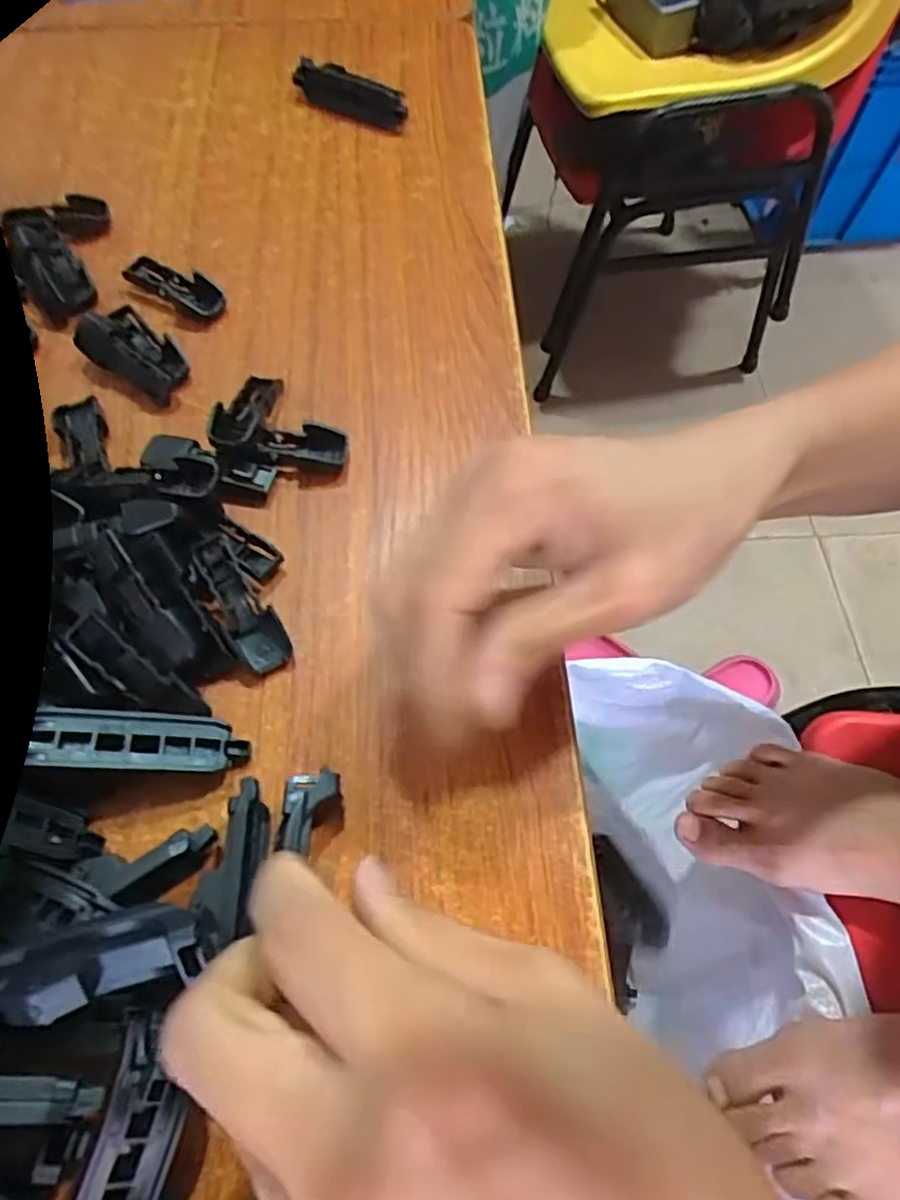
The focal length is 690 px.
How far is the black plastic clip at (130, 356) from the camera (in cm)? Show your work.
Edges: (85, 313), (181, 388)
Physical span ≈ 5.2 cm
Span in pixels = √((181 − 85)² + (388 − 313)²) = 122 px
Depth = focal length × physical span ÷ span in pixels = 690 × 5.2 ÷ 122 = 29.4 cm
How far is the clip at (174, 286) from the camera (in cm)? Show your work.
Edges: (132, 262), (224, 312)
Physical span ≈ 4.8 cm
Span in pixels = √((224 − 132)² + (312 − 262)²) = 105 px
Depth = focal length × physical span ÷ span in pixels = 690 × 4.8 ÷ 105 = 31.5 cm
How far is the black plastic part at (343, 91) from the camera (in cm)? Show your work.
Edges: (292, 73), (407, 117)
Physical span ≈ 6.9 cm
Span in pixels = √((407 − 292)² + (117 − 73)²) = 123 px
Depth = focal length × physical span ÷ span in pixels = 690 × 6.9 ÷ 123 = 38.7 cm
